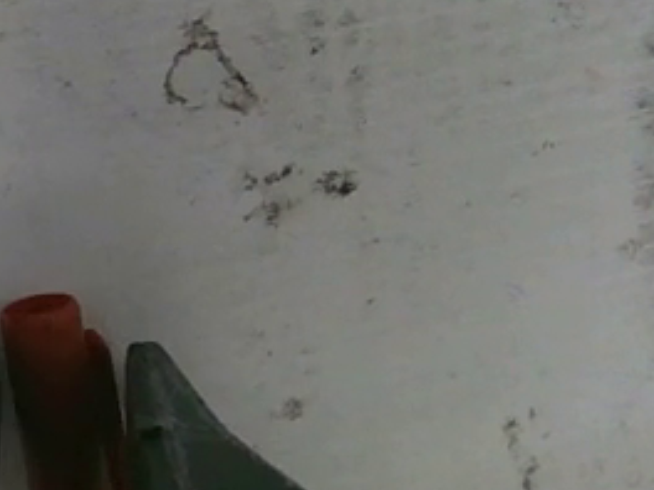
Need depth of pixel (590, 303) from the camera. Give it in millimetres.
About 175 millimetres
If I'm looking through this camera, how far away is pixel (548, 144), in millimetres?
About 166 millimetres
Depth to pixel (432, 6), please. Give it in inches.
About 6.1 inches
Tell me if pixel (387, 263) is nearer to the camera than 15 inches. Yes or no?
Yes
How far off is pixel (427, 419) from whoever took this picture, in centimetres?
About 17.1 centimetres
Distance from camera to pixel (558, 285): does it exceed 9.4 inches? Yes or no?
No
